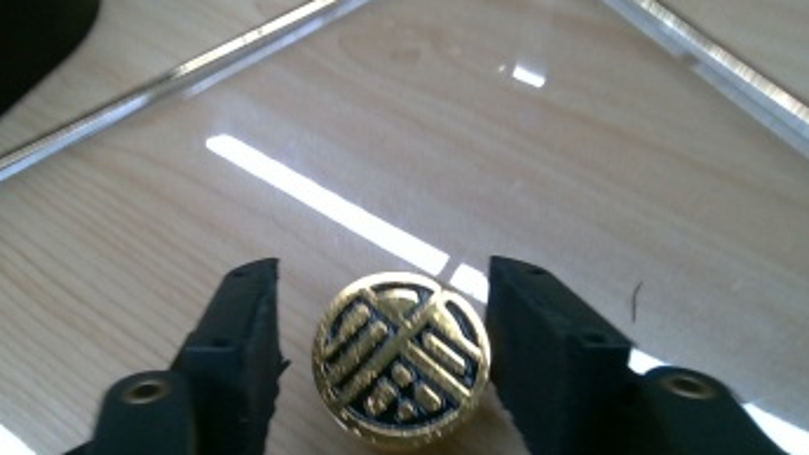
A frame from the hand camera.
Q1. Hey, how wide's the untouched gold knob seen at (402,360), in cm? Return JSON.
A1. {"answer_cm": 3}

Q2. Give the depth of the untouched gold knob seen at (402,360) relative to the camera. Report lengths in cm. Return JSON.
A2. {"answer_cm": 10}

